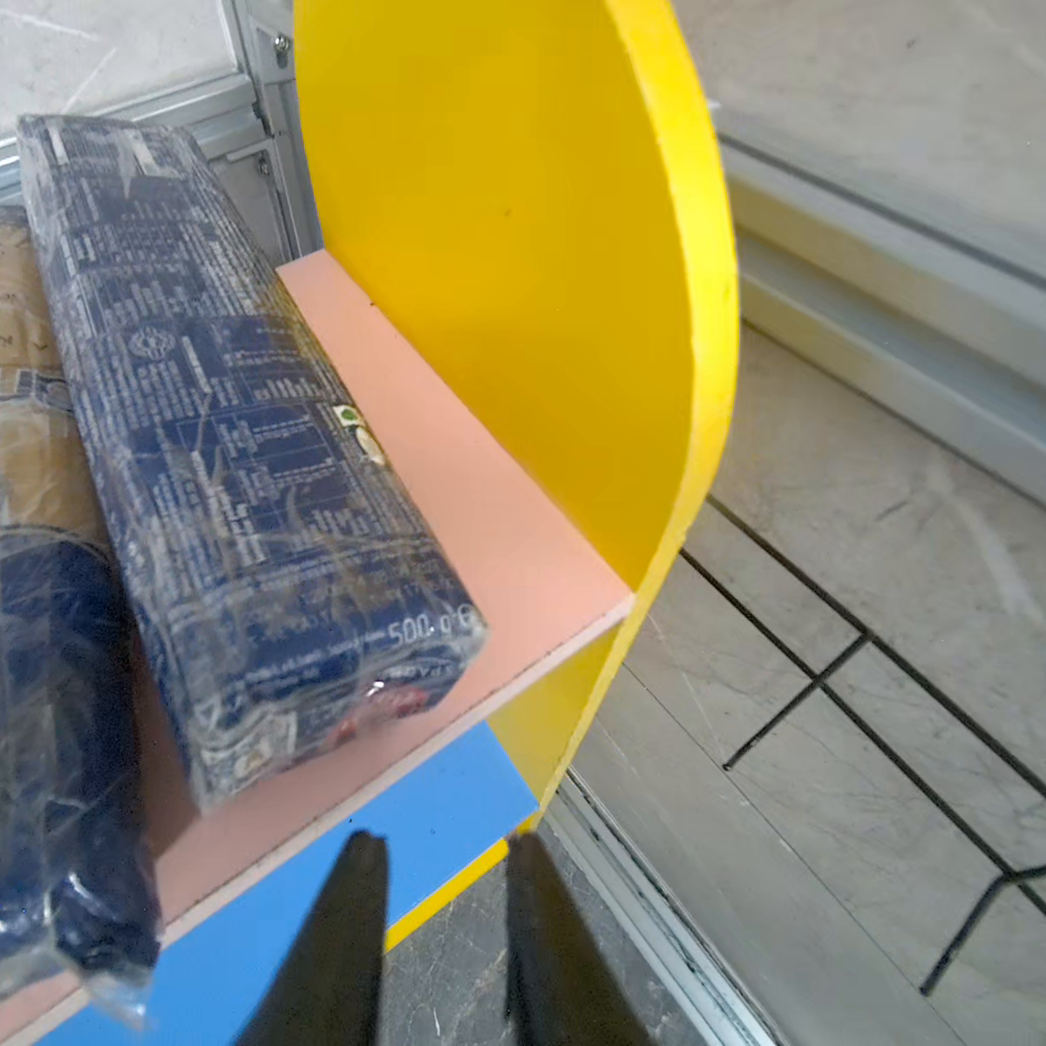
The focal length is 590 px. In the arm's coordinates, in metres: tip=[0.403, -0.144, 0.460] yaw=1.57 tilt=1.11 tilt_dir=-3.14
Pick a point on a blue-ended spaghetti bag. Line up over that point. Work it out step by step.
Blue-ended spaghetti bag: at (309, 622)
Spot straight below the gripper: (447, 964)
Offset right in the picture ≈ -0.025 m
Offset up in the picture ≈ 0.039 m
Picture right, in the arm's axes = (cos(yaw), sin(yaw)) = (cos(1.57), sin(1.57)) = (0.001, 1.000)
Picture up, in the arm's axes = (-sin(yaw), cos(yaw)) = (-1.000, 0.001)
Move = offset right * picture right + offset up * picture up = -0.025 * (0.001, 1.000) + 0.039 * (-1.000, 0.001) = (-0.039, -0.025) m
Goal = tip + move = (0.403, -0.144) + (-0.039, -0.025) = (0.364, -0.169) m
Length of the move = sqrt((-0.039)^2 + (-0.025)^2) = 0.046 m
Lined up to begin with (within 0.02 m)? 0.046 >= 0.02, so no
